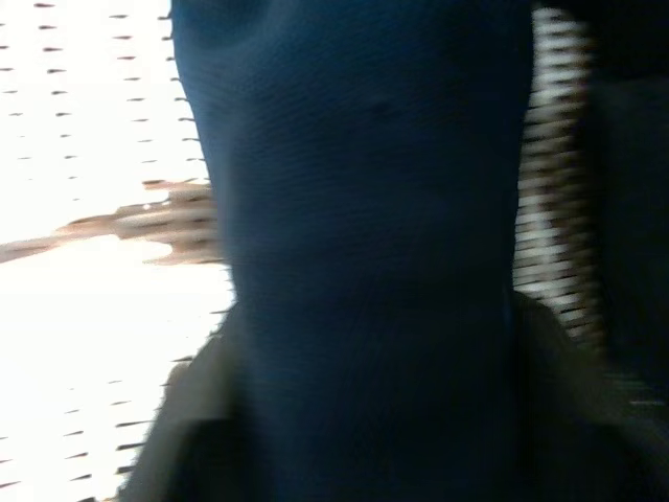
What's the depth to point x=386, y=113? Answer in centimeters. 6.1cm
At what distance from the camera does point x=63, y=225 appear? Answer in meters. 0.099m
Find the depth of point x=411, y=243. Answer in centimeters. 6.4cm
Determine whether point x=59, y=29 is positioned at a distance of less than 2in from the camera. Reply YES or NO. NO
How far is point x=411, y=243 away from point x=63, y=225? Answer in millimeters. 86mm
